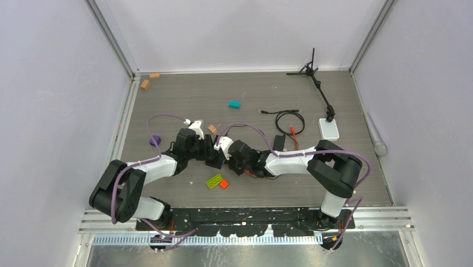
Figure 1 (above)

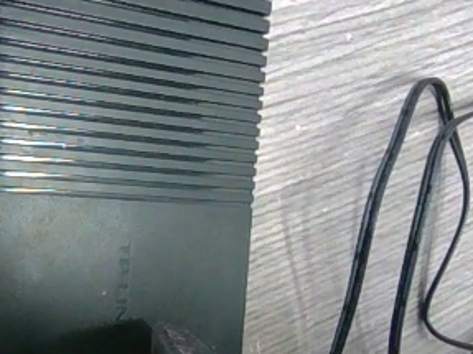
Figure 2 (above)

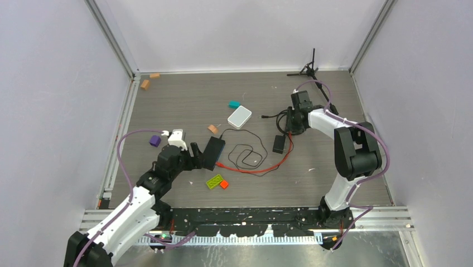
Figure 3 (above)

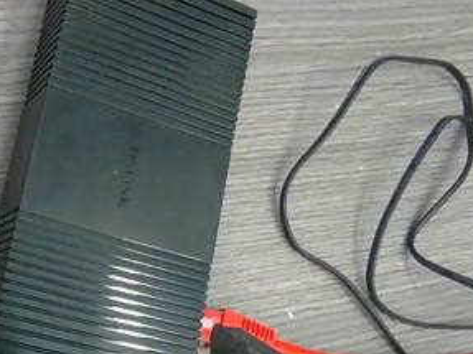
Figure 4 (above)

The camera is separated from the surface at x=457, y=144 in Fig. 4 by 13.0 in.
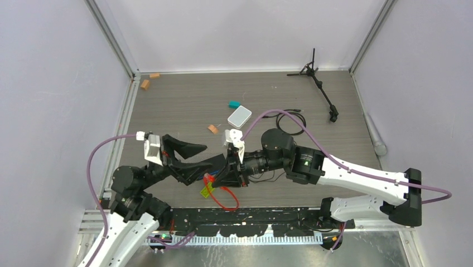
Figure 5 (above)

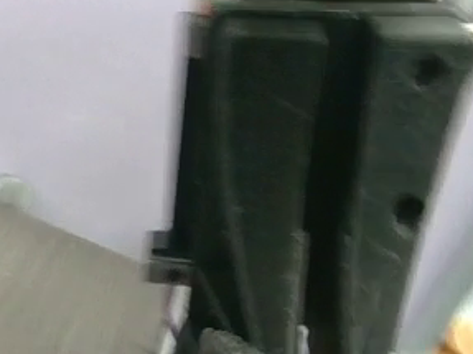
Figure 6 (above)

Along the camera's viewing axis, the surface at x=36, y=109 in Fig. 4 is 8.2 in out.
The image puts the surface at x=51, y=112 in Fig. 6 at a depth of 33.9 in.
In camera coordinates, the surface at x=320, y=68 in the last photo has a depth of 6.8 in.
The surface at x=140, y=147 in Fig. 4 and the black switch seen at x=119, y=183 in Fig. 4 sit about 0.5 in from each other.
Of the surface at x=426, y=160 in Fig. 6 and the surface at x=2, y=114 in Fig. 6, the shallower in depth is the surface at x=426, y=160 in Fig. 6.
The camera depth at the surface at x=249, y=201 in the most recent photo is 7.0 in.
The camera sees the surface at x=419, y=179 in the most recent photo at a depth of 7.1 in.
